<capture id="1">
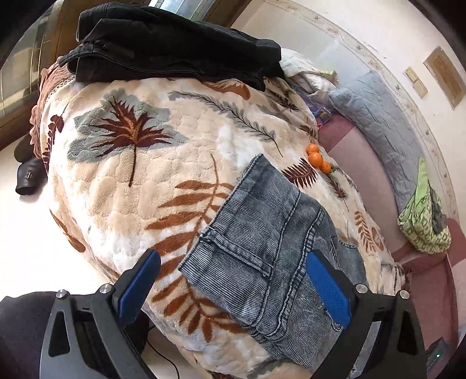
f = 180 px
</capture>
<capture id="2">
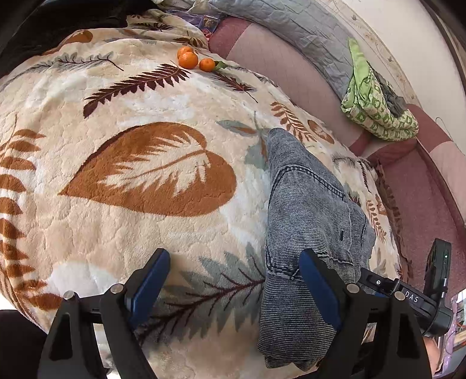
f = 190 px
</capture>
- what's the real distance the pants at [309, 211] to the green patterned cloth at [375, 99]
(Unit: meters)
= 0.639
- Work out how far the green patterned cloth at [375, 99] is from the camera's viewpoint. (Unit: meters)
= 0.451
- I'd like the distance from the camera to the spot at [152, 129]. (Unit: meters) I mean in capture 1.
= 0.179
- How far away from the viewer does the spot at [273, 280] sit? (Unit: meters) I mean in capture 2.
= 0.119
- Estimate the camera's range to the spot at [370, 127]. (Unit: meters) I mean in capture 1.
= 0.514
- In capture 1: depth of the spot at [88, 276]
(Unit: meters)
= 0.208
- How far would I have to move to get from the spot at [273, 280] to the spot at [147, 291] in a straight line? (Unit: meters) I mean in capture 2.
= 0.086
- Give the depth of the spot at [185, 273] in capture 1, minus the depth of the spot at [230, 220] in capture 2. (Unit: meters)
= -0.054
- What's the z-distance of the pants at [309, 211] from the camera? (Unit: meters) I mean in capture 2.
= 0.144
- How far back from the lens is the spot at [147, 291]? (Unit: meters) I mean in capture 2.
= 0.072
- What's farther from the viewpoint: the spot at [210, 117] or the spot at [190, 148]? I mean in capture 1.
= spot at [210, 117]
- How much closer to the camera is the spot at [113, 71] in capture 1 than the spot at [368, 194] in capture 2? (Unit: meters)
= 0.317
